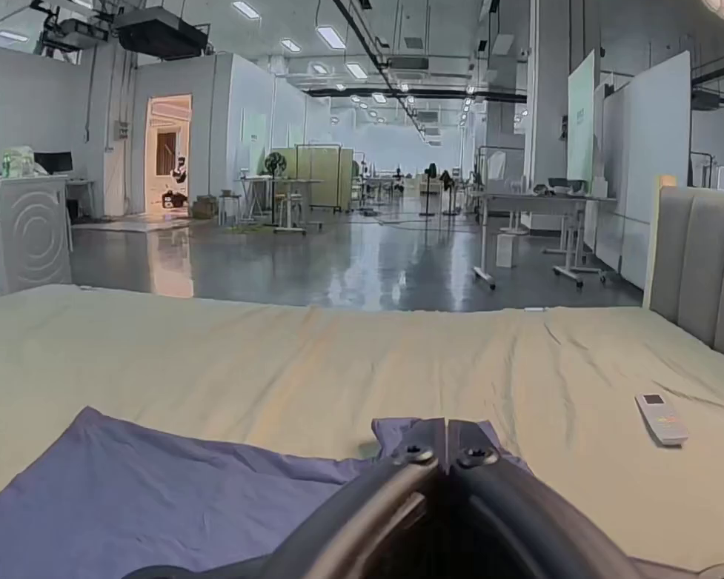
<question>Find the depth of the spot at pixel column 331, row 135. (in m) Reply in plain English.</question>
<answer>From where the picture was taken, the spot at pixel column 331, row 135 is about 7.240 meters away.</answer>
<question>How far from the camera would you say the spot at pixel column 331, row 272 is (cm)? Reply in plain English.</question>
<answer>From the viewpoint of this photo, the spot at pixel column 331, row 272 is 370.7 centimeters away.</answer>
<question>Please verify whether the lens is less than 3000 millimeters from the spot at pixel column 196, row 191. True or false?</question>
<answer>false</answer>
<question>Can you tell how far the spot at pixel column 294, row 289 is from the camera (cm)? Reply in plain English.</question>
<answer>The camera sees the spot at pixel column 294, row 289 at a depth of 324.2 centimeters.</answer>
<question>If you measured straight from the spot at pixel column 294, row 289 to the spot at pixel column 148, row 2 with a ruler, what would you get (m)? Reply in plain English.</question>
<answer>Measured point to point, the spot at pixel column 294, row 289 and the spot at pixel column 148, row 2 are 6.494 meters apart.</answer>
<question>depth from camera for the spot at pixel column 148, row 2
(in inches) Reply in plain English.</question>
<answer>The camera is separated from the spot at pixel column 148, row 2 by 227.2 inches.</answer>
